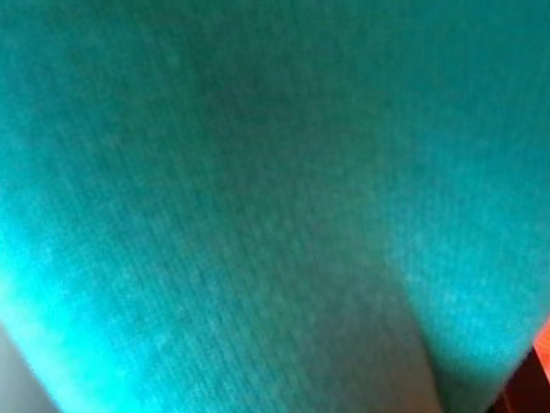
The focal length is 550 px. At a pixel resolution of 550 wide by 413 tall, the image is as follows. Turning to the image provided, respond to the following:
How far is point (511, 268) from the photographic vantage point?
0.194 feet

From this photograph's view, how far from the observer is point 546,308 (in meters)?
0.062

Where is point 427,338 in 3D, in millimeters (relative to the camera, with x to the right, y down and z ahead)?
(17, 14, 60)

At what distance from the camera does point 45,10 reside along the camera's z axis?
0.050 m

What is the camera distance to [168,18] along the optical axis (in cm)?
5.0

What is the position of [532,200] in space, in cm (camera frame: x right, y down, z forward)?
(2.8, -0.1, 5.7)

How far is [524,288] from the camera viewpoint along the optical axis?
0.197ft

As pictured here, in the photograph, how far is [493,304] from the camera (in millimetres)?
60

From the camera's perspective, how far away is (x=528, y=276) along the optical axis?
2.35 inches

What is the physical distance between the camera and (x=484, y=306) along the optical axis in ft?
0.197

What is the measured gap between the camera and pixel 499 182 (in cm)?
5.7

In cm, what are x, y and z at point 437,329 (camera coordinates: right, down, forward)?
(1.8, 1.3, 6.0)

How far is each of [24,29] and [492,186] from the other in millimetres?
49
